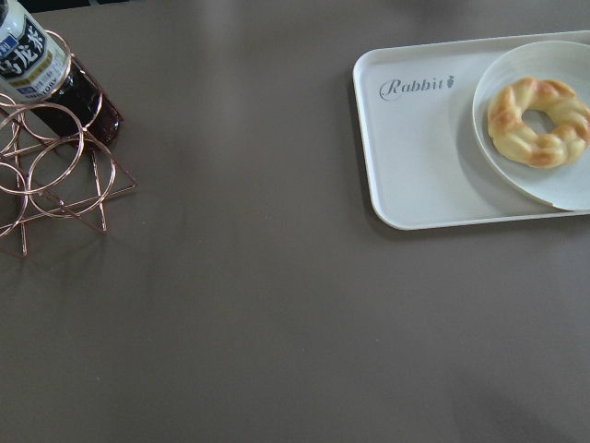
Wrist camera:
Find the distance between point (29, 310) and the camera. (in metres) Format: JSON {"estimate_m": 0.435}
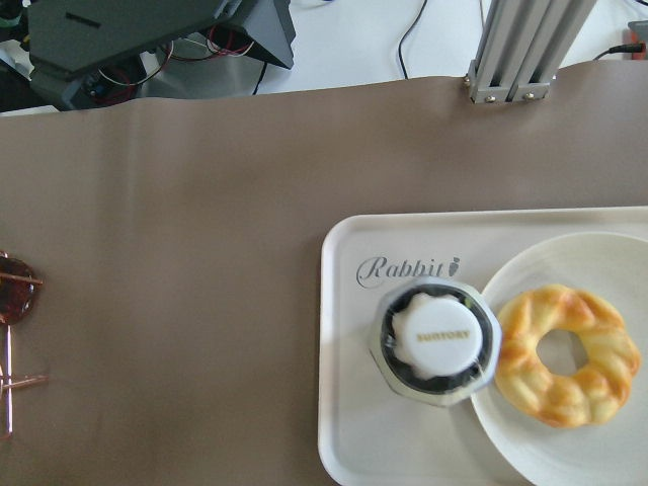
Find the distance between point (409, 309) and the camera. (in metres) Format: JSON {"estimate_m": 0.232}
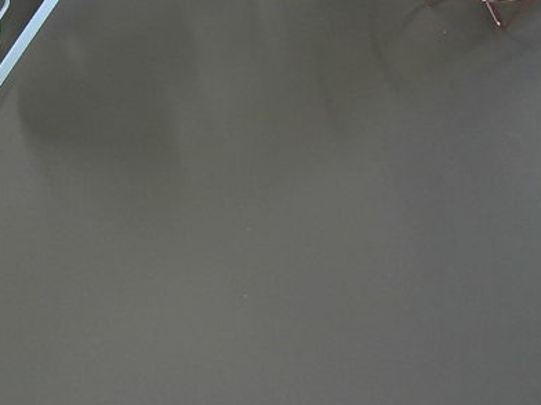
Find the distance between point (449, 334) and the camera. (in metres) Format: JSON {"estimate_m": 0.442}
